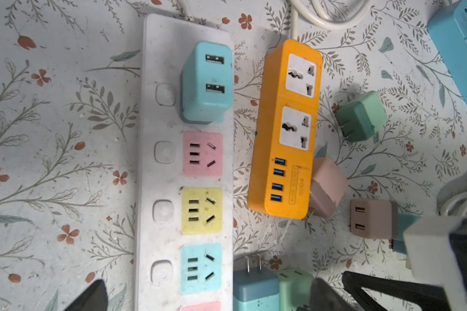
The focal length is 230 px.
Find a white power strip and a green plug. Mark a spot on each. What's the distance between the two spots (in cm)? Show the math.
White power strip: at (162, 182), depth ≈ 17.7 cm
Green plug: at (360, 115), depth ≈ 25.8 cm
Gap across the image ≈ 21.3 cm
Depth gap = 25.8 − 17.7 = 8.1 cm
Straight-line distance = √(gap across the image² + depth gap²) = √(21.3² + 8.1²) = 22.8 cm
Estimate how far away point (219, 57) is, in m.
0.15
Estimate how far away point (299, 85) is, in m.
0.23
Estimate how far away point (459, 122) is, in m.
0.37
